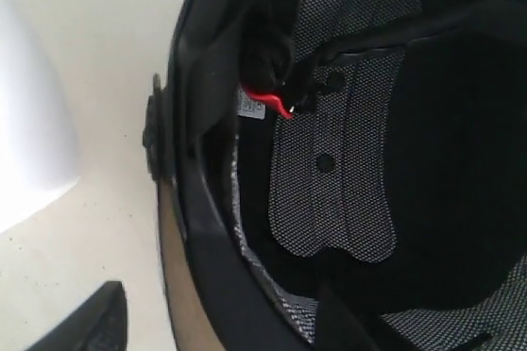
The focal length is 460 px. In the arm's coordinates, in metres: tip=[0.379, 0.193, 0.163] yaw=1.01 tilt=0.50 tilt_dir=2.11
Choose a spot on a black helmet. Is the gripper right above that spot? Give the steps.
Black helmet: pixel (334, 139)
Spot straight below the gripper: (149, 260)
Error right in the picture ~ 0.115 m
Error up in the picture ~ 0.080 m
Picture right, in the arm's axes = (cos(yaw), sin(yaw)) = (cos(1.01), sin(1.01)) = (0.532, 0.847)
Picture up, in the arm's axes = (-sin(yaw), cos(yaw)) = (-0.847, 0.532)
Move = error right * picture right + error up * picture up = 0.115 * (0.532, 0.847) + 0.080 * (-0.847, 0.532) = (-0.007, 0.140) m
Target = tip + move = (0.379, 0.193) + (-0.007, 0.140) = (0.372, 0.333) m
Length of the move = sqrt((-0.007)**2 + 0.140**2) = 0.140 m
Lined up (within 0.02 m)? 0.140 >= 0.02, so no
